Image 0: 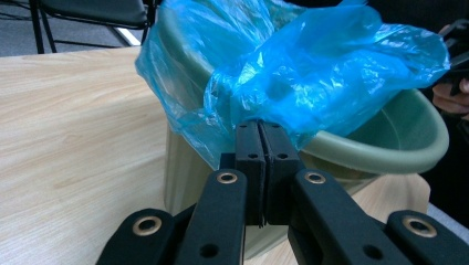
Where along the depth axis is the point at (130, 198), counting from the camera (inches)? 10.3 inches.
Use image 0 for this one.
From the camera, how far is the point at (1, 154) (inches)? 9.8 inches.
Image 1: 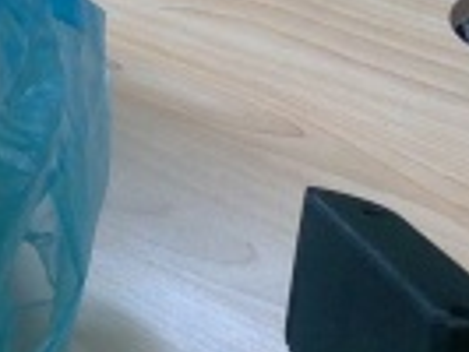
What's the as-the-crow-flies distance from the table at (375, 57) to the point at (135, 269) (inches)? 5.8 inches.
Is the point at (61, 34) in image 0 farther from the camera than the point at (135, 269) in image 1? Yep.
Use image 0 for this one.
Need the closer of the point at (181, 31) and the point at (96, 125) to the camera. The point at (181, 31).
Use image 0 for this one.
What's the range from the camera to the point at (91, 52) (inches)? 16.9 inches.
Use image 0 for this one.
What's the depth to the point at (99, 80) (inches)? 14.9 inches.
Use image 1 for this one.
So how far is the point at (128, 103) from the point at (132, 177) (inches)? 1.8 inches.
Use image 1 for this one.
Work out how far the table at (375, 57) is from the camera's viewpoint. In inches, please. 14.4 inches.
